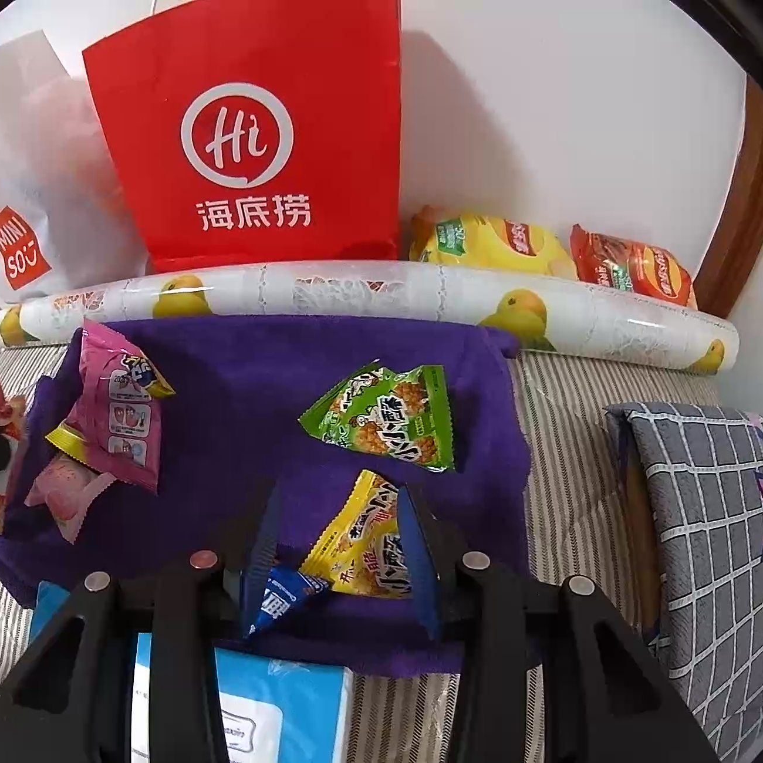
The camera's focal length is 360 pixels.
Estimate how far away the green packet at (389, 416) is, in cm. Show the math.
Real span ≈ 8.2 cm
Endpoints: (304, 412), (452, 419)
Span in pixels = √((452 − 304)² + (419 − 412)²) = 148 px
Depth = focal length × real span ÷ span in pixels = 360 × 8.2 ÷ 148 = 19.9 cm
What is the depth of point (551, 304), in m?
0.22
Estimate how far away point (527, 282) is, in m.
0.22
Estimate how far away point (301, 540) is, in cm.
18.6
